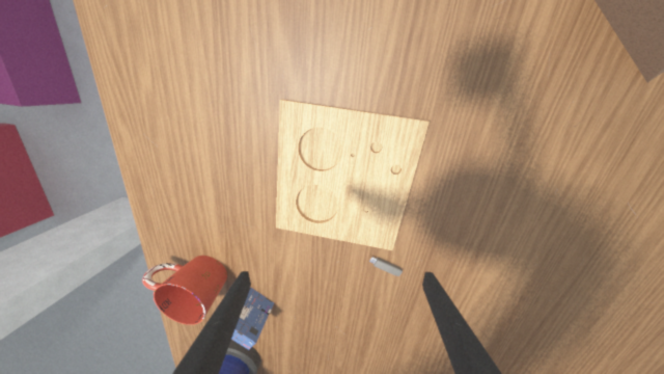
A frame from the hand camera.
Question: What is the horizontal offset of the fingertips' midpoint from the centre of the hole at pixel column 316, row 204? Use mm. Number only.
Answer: 54

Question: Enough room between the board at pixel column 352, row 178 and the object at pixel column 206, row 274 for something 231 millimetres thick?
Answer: No

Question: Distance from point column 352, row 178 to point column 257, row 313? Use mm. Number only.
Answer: 240

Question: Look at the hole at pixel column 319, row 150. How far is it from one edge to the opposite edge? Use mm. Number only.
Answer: 47

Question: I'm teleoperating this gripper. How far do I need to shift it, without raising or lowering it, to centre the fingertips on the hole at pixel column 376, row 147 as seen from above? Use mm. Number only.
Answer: 42

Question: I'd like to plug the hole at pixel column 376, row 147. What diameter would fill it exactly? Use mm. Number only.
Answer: 12

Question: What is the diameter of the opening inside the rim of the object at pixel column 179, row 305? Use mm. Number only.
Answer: 68

